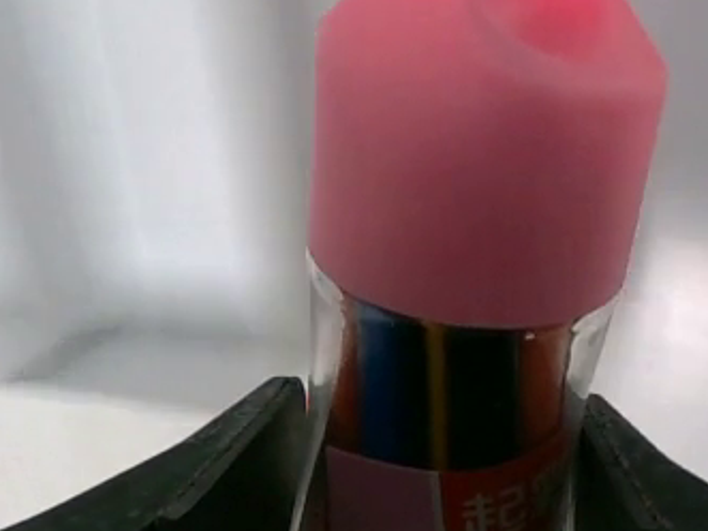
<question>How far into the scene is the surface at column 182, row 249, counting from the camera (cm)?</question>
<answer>26.0</answer>
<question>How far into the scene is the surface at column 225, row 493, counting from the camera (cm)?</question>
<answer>10.1</answer>
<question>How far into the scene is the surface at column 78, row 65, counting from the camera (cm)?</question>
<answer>25.1</answer>
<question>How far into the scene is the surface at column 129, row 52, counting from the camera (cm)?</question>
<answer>24.3</answer>
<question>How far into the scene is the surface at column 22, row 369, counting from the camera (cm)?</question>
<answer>31.0</answer>
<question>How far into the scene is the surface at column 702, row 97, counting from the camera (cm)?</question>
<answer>18.3</answer>
